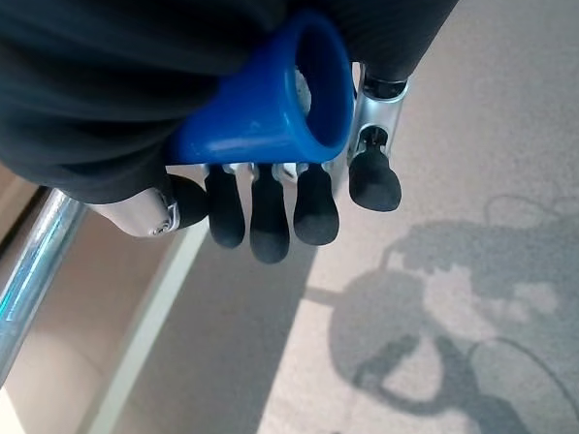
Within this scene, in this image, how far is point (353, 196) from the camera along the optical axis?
0.111 metres

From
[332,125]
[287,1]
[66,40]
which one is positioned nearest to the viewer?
[66,40]

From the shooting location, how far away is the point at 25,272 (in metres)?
0.130

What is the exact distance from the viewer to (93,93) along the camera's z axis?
0.131ft

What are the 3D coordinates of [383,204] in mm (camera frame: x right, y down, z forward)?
(33, -4, 107)

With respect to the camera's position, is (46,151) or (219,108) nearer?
(46,151)

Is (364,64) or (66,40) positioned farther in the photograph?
(364,64)

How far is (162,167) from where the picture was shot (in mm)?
77

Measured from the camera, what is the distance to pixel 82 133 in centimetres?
4.6

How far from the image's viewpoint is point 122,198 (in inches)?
2.80

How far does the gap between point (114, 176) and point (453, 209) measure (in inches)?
12.75

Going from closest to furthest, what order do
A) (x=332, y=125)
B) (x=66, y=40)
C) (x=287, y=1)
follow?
(x=66, y=40) < (x=287, y=1) < (x=332, y=125)

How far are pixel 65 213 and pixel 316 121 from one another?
128 mm

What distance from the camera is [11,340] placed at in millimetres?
126

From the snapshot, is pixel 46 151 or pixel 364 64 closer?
pixel 46 151

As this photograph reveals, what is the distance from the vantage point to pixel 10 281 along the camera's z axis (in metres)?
0.127

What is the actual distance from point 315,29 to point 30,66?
48 millimetres

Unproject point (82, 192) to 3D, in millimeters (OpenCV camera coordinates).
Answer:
(-43, -5, 63)

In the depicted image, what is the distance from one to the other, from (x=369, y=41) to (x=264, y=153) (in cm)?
3.2

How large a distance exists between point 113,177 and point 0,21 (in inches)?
1.33

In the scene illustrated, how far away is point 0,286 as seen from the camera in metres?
0.127

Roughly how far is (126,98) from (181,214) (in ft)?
0.168

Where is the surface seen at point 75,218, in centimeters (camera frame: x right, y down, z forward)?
(-10.2, 0.1, 14.3)
